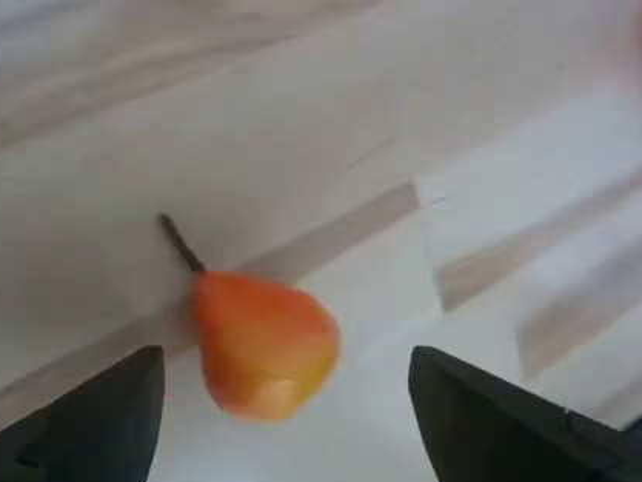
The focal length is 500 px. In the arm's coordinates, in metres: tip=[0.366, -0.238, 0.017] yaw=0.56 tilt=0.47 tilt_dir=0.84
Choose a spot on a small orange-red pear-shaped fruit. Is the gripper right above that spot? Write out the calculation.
Small orange-red pear-shaped fruit: pixel (267, 328)
Going straight down, the gripper lands at: (297, 369)
Error right in the picture ≈ -0.009 m
Error up in the picture ≈ 0.012 m
Picture right, in the arm's axes = (cos(yaw), sin(yaw)) = (cos(0.56), sin(0.56)) = (0.847, 0.531)
Picture up, in the arm's axes = (-sin(yaw), cos(yaw)) = (-0.531, 0.847)
Move = error right * picture right + error up * picture up = -0.009 * (0.847, 0.531) + 0.012 * (-0.531, 0.847) = (-0.014, 0.005) m
Target = tip + move = (0.366, -0.238) + (-0.014, 0.005) = (0.352, -0.233) m
Length of the move = sqrt((-0.014)^2 + 0.005^2) = 0.015 m
Lined up (within 0.02 m)? 0.015 < 0.02, so yes
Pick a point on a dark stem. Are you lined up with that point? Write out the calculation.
Dark stem: pixel (167, 224)
Going straight down, the gripper lands at: (297, 369)
Error right in the picture ≈ -0.023 m
Error up in the picture ≈ 0.031 m
Picture right, in the arm's axes = (cos(yaw), sin(yaw)) = (cos(0.56), sin(0.56)) = (0.847, 0.531)
Picture up, in the arm's axes = (-sin(yaw), cos(yaw)) = (-0.531, 0.847)
Move = error right * picture right + error up * picture up = -0.023 * (0.847, 0.531) + 0.031 * (-0.531, 0.847) = (-0.036, 0.014) m
Target = tip + move = (0.366, -0.238) + (-0.036, 0.014) = (0.330, -0.224) m
Length of the move = sqrt((-0.036)^2 + 0.014^2) = 0.039 m
Lined up (within 0.02 m)? 0.039 >= 0.02, so no
